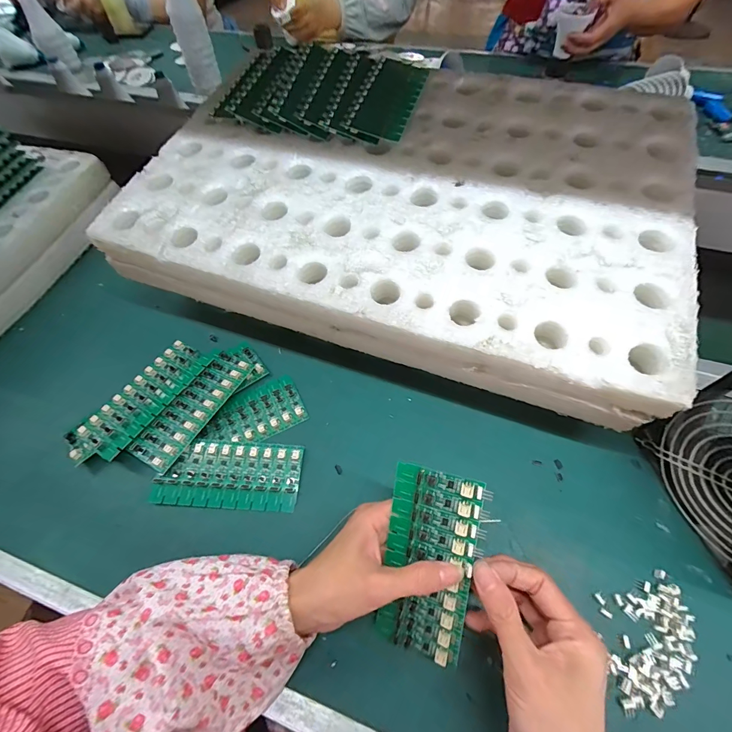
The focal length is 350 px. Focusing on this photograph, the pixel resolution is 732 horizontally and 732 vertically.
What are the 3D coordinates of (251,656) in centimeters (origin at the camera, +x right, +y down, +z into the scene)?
(-7.5, 19.0, 23.2)

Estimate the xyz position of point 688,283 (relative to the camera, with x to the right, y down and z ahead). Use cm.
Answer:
(26.5, -6.8, 29.0)

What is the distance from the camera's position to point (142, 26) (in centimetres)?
110.3

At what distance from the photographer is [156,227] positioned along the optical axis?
36.2 cm

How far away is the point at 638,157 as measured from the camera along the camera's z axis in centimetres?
35.6

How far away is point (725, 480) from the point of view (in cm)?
27.4

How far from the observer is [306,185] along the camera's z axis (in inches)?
14.85

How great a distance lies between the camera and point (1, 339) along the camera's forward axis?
45.6 centimetres

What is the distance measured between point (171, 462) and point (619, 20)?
1.039 metres

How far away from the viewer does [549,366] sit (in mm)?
272

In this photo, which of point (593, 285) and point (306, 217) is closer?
point (593, 285)

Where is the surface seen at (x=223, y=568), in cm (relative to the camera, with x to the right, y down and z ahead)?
(-10.4, 14.8, 25.8)

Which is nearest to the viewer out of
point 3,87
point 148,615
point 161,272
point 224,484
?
point 148,615

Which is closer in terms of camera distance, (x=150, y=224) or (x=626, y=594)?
(x=626, y=594)

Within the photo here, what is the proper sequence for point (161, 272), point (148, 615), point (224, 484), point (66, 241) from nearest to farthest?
1. point (148, 615)
2. point (224, 484)
3. point (161, 272)
4. point (66, 241)

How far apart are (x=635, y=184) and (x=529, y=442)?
270 millimetres

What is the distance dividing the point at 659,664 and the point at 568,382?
0.713 feet

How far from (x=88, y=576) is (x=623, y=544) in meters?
0.475

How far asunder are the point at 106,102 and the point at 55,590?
93.5cm

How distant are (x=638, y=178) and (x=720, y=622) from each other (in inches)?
15.27

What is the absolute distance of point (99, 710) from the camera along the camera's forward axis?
0.214 metres

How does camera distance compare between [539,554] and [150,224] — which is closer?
[539,554]

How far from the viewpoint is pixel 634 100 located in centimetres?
38.8
